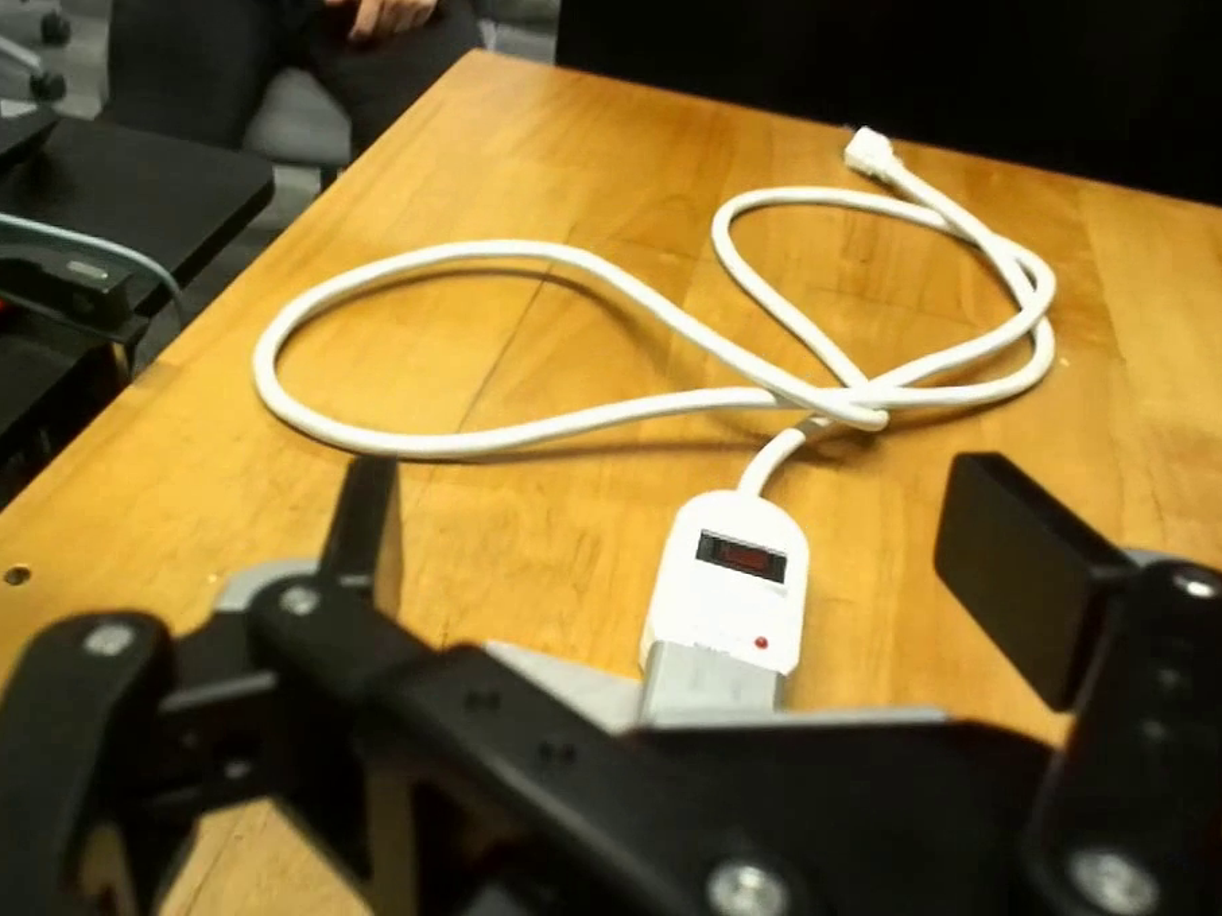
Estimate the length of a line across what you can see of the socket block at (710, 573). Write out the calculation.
Physical span ≈ 5.3 cm
Endpoints: (656, 573), (809, 573)
Span in the image = 809 − 656 = 153 px
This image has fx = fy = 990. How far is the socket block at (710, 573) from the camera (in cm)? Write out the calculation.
Distance = focal length × physical span ÷ span in the image = 990 × 5.3 ÷ 153 = 34.3 cm
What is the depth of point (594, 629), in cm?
36.6
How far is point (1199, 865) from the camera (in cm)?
6.8
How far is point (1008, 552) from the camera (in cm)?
13.6
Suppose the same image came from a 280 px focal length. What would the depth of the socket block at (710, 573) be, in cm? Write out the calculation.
Distance = focal length × physical span ÷ span in the image = 280 × 5.3 ÷ 153 = 9.7 cm
